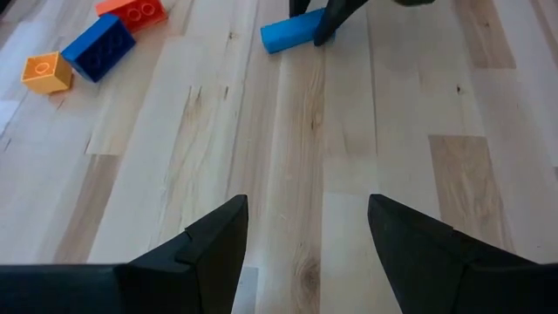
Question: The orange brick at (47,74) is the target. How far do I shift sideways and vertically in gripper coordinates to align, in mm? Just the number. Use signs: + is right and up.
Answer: (-236, 41)

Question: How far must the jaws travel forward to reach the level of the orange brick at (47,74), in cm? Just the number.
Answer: 18.3

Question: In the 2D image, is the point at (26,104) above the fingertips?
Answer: yes

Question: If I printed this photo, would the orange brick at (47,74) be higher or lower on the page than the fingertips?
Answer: higher

